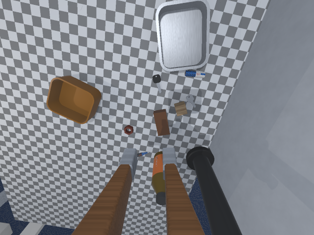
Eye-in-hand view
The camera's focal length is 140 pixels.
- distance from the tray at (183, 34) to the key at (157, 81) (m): 0.125
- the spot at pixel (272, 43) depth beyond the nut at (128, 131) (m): 0.234
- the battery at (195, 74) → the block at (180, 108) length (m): 0.096
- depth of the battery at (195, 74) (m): 0.351
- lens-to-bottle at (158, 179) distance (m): 0.362
